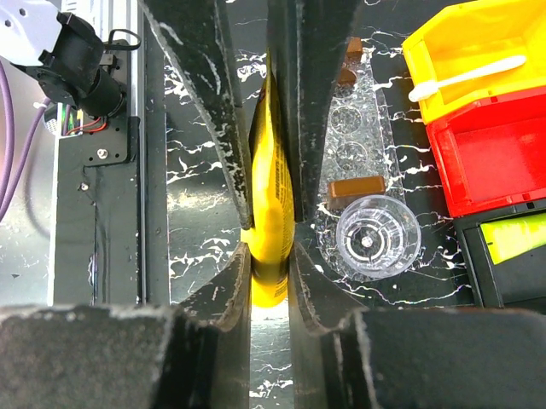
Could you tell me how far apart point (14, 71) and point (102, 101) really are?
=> 21.1 cm
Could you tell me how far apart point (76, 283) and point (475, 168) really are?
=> 55.3 cm
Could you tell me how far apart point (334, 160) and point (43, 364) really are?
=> 36.6 cm
